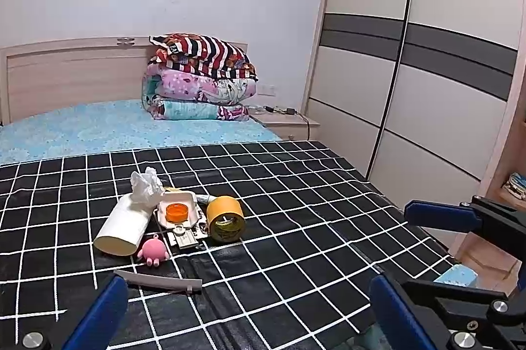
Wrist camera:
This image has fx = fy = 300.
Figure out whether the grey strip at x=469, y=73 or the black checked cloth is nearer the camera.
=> the black checked cloth
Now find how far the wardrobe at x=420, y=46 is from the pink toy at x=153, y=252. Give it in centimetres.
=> approx. 197.4cm
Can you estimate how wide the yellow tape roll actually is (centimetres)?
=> approx. 4.4cm
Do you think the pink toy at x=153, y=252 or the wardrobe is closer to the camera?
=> the pink toy
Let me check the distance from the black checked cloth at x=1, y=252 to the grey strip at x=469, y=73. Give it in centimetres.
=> approx. 200.5cm
